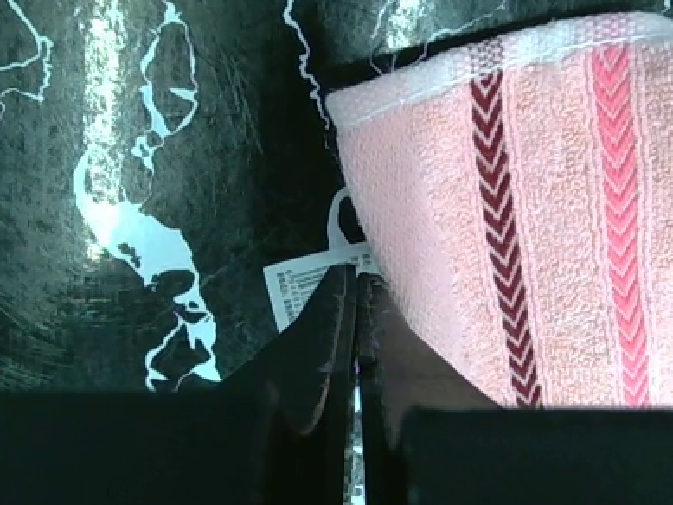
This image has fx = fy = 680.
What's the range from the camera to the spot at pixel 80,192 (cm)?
The camera is 14.5cm from the spot at pixel 80,192.

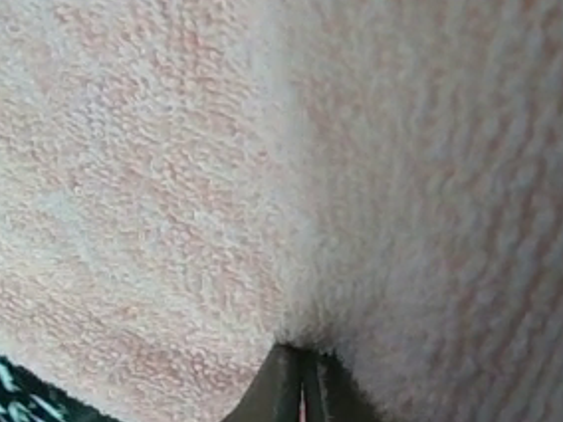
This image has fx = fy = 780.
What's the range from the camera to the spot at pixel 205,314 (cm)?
The camera is 15.2cm from the spot at pixel 205,314.

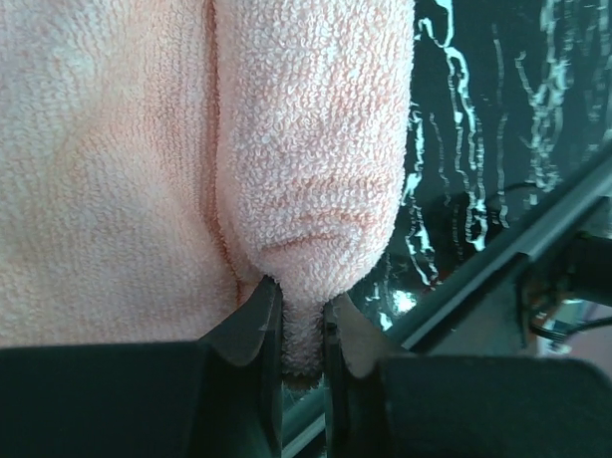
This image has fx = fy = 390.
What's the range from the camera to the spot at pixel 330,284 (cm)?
The camera is 12.0cm from the spot at pixel 330,284.

